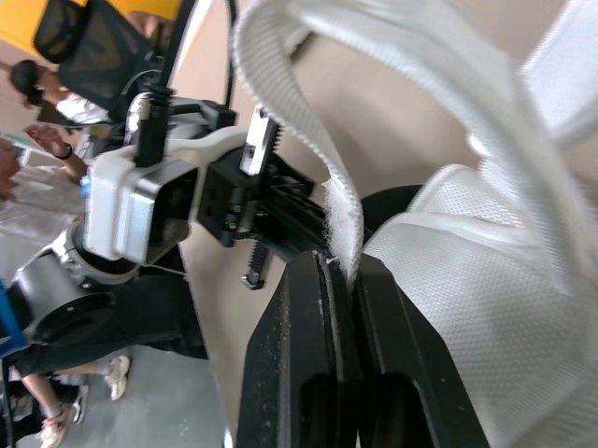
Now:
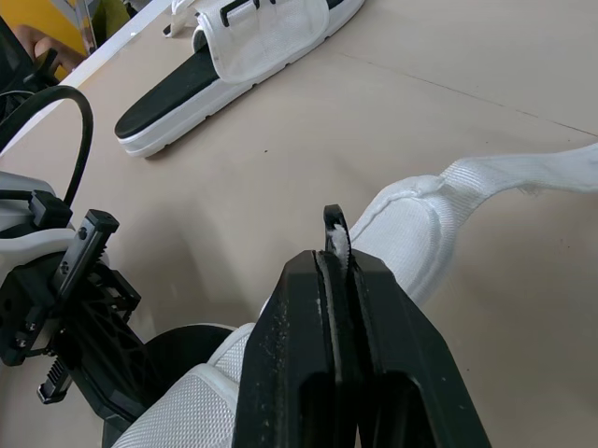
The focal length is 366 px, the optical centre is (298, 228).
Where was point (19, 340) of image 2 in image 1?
[229, 223]
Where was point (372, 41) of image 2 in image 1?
out of view
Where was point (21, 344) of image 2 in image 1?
[232, 226]
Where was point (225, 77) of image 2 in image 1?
out of view
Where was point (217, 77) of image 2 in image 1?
out of view
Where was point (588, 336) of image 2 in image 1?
out of view
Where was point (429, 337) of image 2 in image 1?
on the gripper
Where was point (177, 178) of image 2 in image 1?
[314, 75]
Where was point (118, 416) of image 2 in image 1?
hidden
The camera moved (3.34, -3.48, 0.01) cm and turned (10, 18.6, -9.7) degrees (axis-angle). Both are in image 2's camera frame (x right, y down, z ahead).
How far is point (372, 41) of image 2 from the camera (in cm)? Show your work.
In image 1: out of view, so can't triangulate
Depth by eye ≈ 27.5 cm
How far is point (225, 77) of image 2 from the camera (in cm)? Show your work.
In image 1: out of view, so can't triangulate
Depth by eye ≈ 30.2 cm
